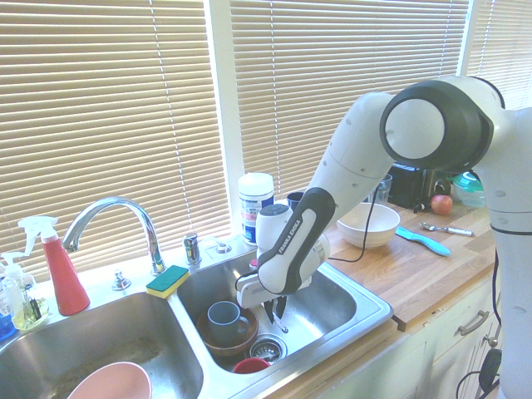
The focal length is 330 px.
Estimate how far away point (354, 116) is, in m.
0.49
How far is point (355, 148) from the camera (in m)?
0.49
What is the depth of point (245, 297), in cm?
78.7
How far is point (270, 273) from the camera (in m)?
0.62
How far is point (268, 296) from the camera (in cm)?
81.8
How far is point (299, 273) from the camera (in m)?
0.62
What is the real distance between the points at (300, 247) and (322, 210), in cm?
8.3
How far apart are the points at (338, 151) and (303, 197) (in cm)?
9.6
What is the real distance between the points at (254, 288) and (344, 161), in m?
0.42
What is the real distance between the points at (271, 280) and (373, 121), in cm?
34.2
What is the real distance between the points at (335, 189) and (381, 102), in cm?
14.8
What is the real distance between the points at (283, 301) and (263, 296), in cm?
7.4
